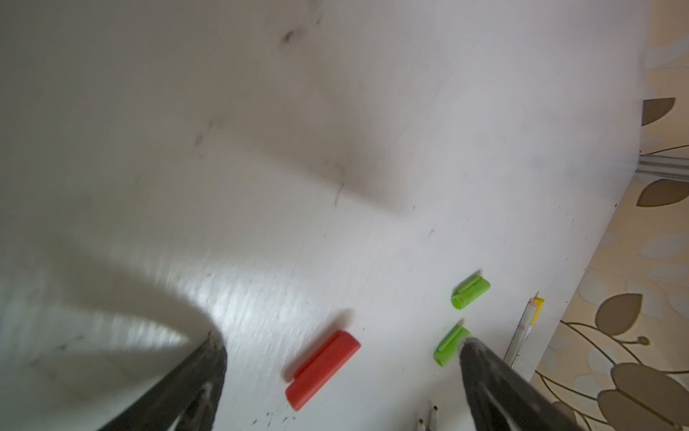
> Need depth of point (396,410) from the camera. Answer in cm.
20.6 centimetres
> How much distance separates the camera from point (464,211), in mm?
171 millimetres
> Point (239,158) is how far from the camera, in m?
0.080 metres
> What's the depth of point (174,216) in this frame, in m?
0.074 metres
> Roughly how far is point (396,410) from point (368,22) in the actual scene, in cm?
25.7 centimetres
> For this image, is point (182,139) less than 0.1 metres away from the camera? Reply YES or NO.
YES
